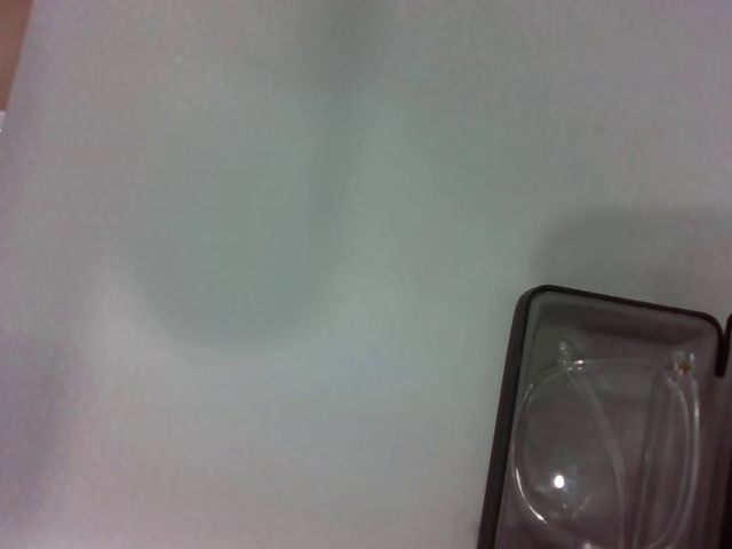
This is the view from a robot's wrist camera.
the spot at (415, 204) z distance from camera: 25.8 cm
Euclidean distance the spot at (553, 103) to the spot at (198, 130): 13.3 cm
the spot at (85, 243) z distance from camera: 24.5 cm
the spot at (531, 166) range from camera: 26.3 cm
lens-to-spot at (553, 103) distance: 26.6 cm
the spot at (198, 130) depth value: 25.2 cm
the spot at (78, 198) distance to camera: 24.6 cm
